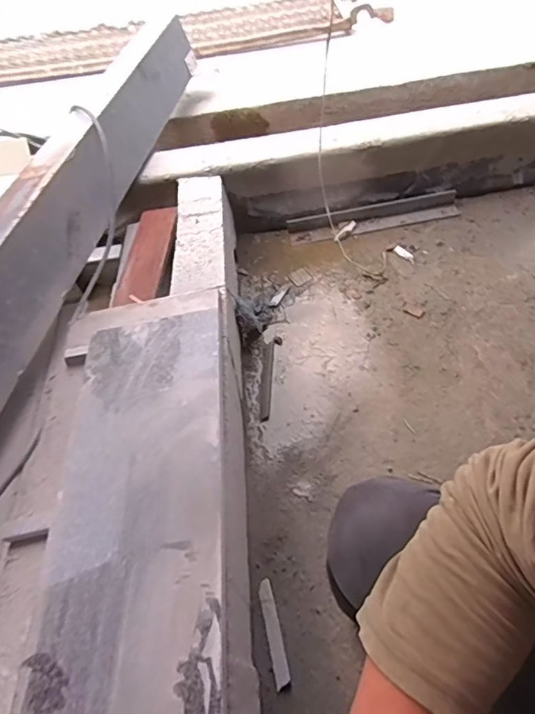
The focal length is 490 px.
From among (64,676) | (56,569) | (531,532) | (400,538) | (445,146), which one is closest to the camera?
(531,532)

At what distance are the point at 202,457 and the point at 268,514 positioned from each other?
27.8 cm

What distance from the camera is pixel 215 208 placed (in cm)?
112.1

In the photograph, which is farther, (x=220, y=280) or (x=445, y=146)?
(x=445, y=146)

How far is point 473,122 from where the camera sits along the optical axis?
45.27 inches

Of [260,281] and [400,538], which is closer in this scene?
[400,538]

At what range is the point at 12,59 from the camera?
71.75 inches

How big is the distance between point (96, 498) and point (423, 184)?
1096 millimetres

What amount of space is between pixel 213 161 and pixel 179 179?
9.7cm

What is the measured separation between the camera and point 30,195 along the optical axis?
913mm

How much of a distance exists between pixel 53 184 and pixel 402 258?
812 millimetres

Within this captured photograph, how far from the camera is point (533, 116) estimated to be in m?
1.12

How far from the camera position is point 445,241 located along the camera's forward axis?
1.22 m

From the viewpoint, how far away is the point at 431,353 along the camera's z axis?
103.8 cm

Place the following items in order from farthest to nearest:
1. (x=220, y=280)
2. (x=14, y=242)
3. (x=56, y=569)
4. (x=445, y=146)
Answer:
(x=445, y=146) → (x=220, y=280) → (x=14, y=242) → (x=56, y=569)

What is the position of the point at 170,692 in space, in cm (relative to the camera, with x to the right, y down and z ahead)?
(-9.4, 33.3, 54.3)

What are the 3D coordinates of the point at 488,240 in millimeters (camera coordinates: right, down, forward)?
(573, -303, 1194)

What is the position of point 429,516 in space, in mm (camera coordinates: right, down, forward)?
(121, 115, 367)

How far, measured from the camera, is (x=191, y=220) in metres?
1.11

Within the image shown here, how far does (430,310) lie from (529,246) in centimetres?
33.1

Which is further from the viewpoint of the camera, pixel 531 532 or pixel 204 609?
pixel 204 609

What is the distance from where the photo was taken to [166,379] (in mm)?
776

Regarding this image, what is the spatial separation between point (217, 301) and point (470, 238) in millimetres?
726
